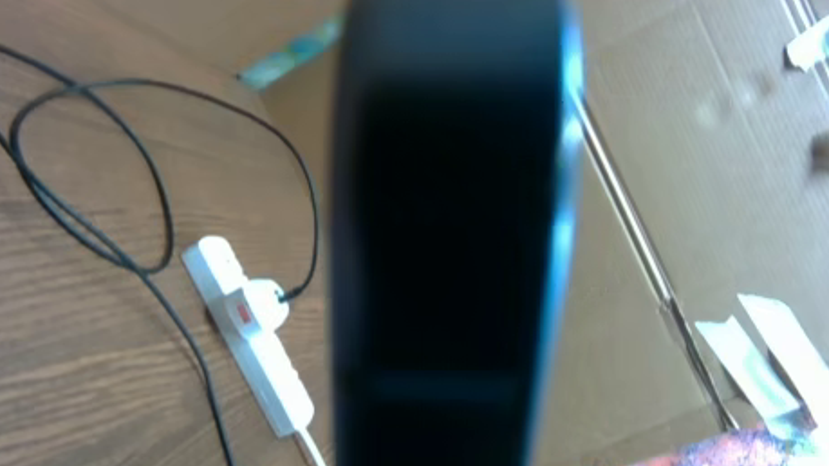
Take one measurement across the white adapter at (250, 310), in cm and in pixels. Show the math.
Actual span ≈ 20.4 cm
Opposite edges: (211, 238), (309, 421)
Span in pixels = √((309 − 211)² + (421 − 238)²) = 208 px
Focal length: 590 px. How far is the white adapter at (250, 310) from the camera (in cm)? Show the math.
Depth = focal length × actual span ÷ span in pixels = 590 × 20.4 ÷ 208 = 57.9 cm
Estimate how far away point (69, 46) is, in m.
0.54
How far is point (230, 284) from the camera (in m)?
0.56
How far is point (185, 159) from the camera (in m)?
0.65
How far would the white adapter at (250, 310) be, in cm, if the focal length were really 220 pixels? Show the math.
Depth = focal length × actual span ÷ span in pixels = 220 × 20.4 ÷ 208 = 21.6 cm
